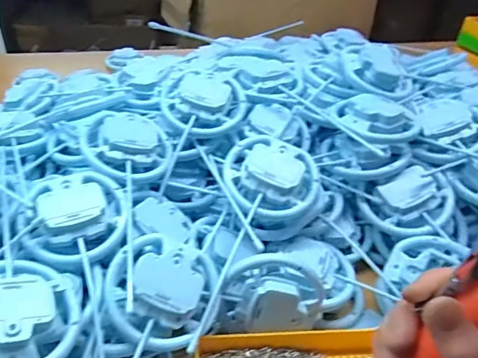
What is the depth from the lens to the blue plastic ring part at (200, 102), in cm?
51.3
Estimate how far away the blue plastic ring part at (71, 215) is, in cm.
40.3
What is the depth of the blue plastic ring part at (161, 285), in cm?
38.3
